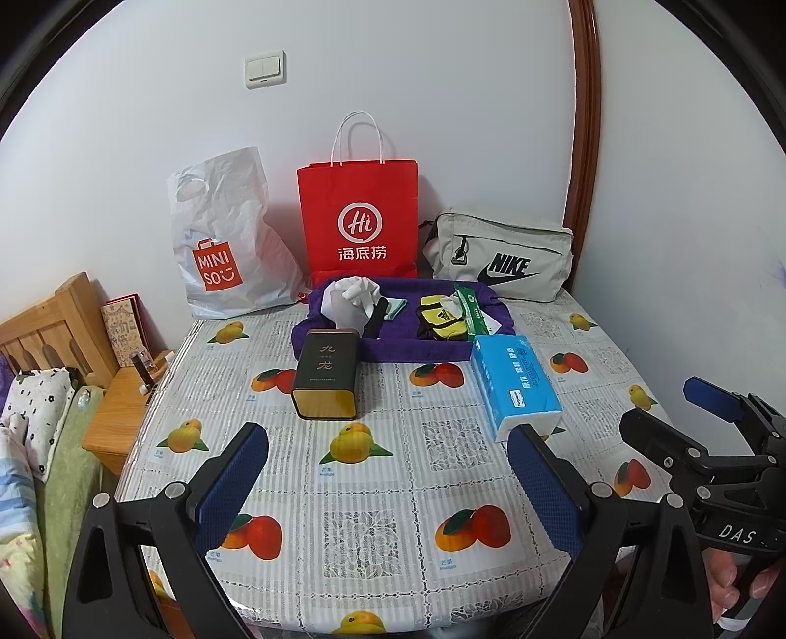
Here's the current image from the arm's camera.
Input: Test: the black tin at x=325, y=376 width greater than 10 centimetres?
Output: no
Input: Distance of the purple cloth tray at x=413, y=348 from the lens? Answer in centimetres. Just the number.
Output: 46.4
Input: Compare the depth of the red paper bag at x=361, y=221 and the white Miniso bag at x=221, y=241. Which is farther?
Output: red paper bag
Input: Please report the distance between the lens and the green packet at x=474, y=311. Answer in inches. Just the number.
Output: 20.4
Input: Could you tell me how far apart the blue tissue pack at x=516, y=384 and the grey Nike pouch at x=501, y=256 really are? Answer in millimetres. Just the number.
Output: 340
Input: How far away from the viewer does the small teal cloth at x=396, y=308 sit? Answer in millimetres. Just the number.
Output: 578
